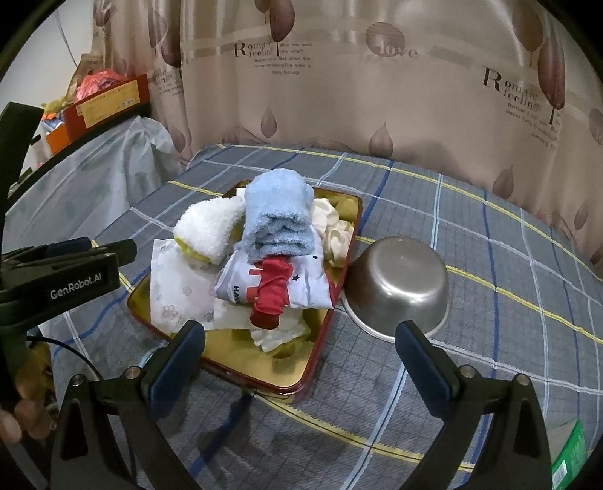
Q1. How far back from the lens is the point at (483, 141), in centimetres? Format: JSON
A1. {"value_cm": 30}

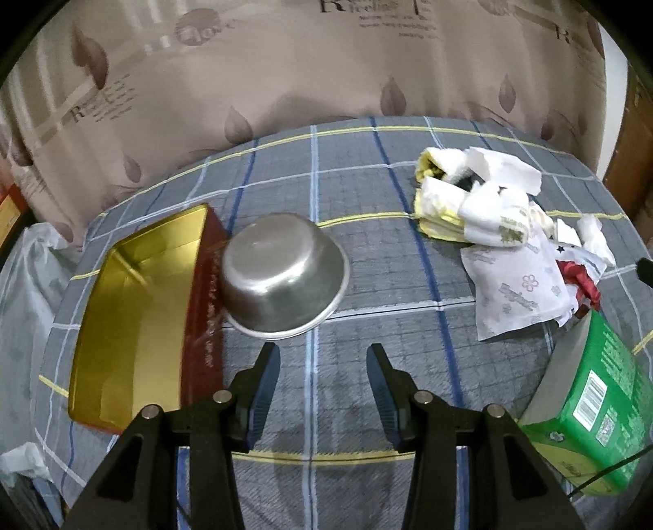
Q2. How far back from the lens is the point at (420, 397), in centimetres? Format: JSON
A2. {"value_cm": 7}

